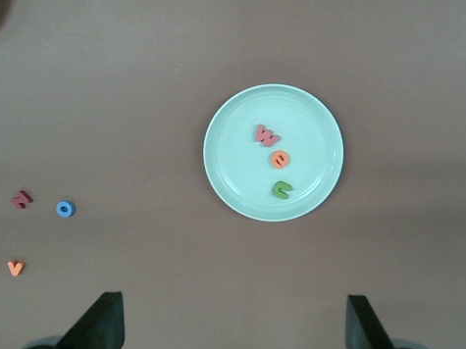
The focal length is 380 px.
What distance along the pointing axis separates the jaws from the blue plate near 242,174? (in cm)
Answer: 40.5 centimeters
